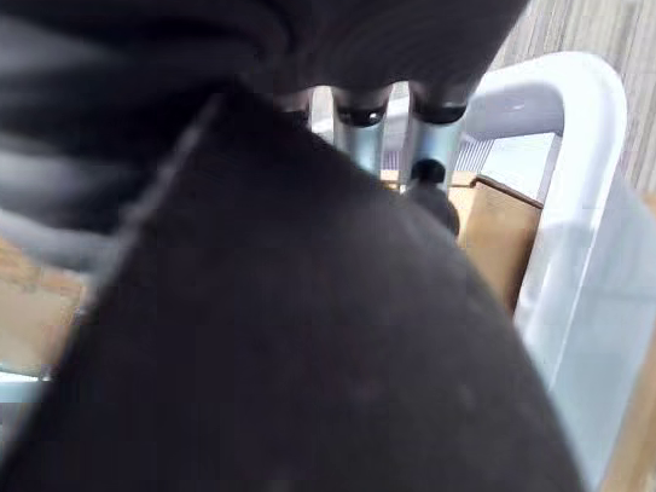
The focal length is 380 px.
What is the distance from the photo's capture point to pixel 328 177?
70mm

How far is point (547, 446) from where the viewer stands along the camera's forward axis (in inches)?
2.82

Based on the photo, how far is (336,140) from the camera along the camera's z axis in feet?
0.41

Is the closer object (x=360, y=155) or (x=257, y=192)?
(x=257, y=192)

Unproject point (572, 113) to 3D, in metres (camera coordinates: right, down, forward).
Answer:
(0.172, -0.094, 0.291)

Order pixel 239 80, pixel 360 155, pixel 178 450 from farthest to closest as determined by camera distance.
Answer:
pixel 360 155
pixel 239 80
pixel 178 450

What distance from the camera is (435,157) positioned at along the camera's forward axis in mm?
125

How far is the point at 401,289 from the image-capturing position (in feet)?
0.22

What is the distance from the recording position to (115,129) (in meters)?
0.05

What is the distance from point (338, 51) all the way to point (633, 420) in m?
0.61

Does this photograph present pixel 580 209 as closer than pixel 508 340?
No

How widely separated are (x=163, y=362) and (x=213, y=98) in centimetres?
4.1

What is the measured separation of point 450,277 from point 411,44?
49mm

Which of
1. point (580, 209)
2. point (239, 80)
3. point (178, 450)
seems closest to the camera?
point (178, 450)

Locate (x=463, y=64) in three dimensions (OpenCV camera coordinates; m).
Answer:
(0.031, -0.042, 0.092)

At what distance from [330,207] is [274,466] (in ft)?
0.13

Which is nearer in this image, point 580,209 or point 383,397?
point 383,397

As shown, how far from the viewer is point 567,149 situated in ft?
0.95

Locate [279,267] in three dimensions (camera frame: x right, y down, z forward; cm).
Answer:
(-0.7, 0.3, 5.5)

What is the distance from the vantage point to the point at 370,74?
91 mm

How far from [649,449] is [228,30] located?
73.2cm

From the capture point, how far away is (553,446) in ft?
0.24
